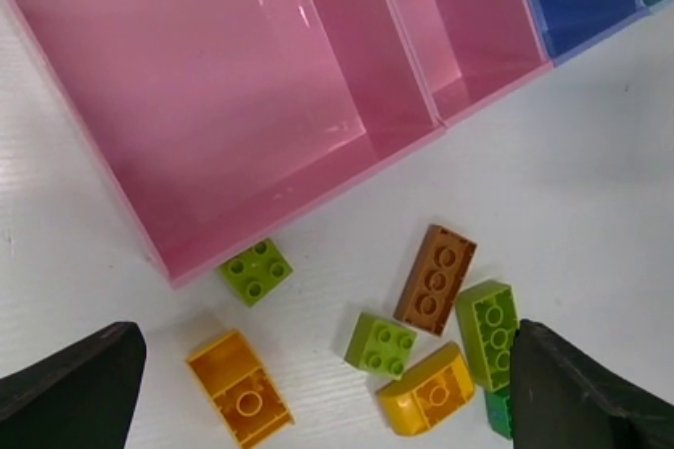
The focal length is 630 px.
<question>gripper aperture needed for the lime green lego at <382, 343>?</question>
<answer>Looks like 3.6 centimeters.</answer>
<question>Let's figure out how wide the orange-yellow lego at <235, 380> is.</question>
<answer>The orange-yellow lego at <235, 380>: about 3.0 centimeters.</answer>
<question>Could you tell me how long the orange-yellow lego at <235, 380> is in the real world?</question>
<answer>I'd put the orange-yellow lego at <235, 380> at 5.7 centimeters.</answer>
<question>Length of the brown lego at <446, 255>?</question>
<answer>It's about 6.4 centimeters long.</answer>
<question>Give me the depth of the brown lego at <446, 255>.</question>
<answer>It's roughly 39.7 centimeters from the lens.</answer>
<question>What's the distance to the lime green lego at <382, 343> from the camera position?</question>
<answer>It's 36.8 centimeters away.</answer>
